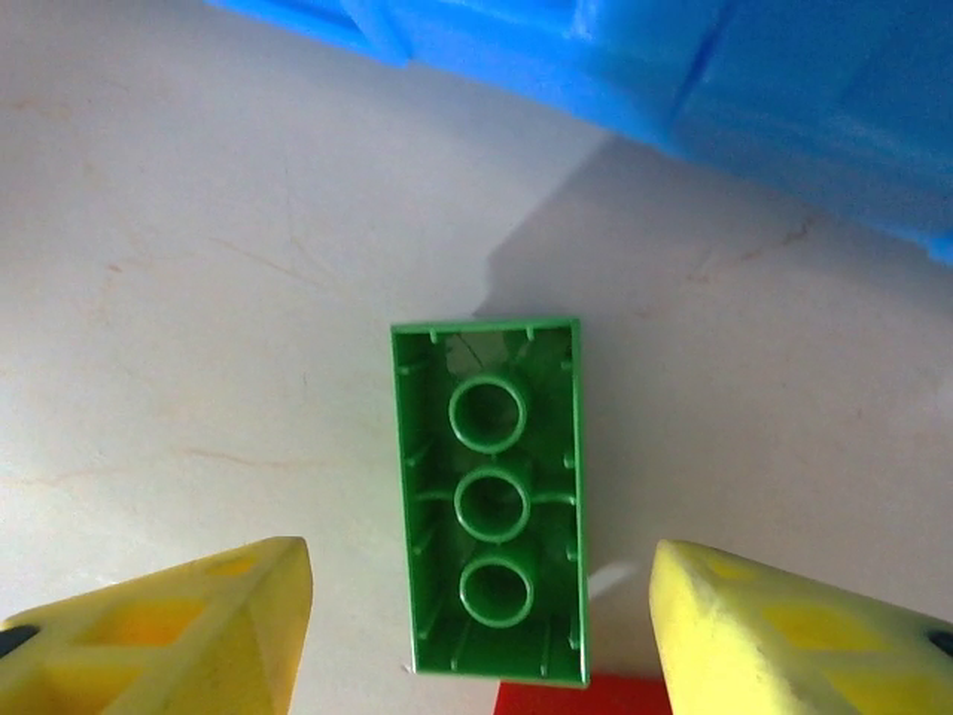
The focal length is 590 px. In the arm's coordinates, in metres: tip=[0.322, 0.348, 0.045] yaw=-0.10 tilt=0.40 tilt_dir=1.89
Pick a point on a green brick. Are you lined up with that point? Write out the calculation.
Green brick: pixel (492, 522)
Going straight down, the gripper lands at: (492, 537)
Offset right in the picture ≈ 0.000 m
Offset up in the picture ≈ 0.002 m
Picture right, in the arm's axes = (cos(yaw), sin(yaw)) = (cos(-0.10), sin(-0.10)) = (0.995, -0.100)
Picture up, in the arm's axes = (-sin(yaw), cos(yaw)) = (0.100, 0.995)
Move = offset right · picture right + offset up · picture up = 0.000 · (0.995, -0.100) + 0.002 · (0.100, 0.995) = (0.000, 0.002) m
Goal = tip + move = (0.322, 0.348) + (0.000, 0.002) = (0.322, 0.350) m
Length of the move = √(0.000² + 0.002²) = 0.002 m
Lined up (within 0.02 m)? 0.002 < 0.02, so yes
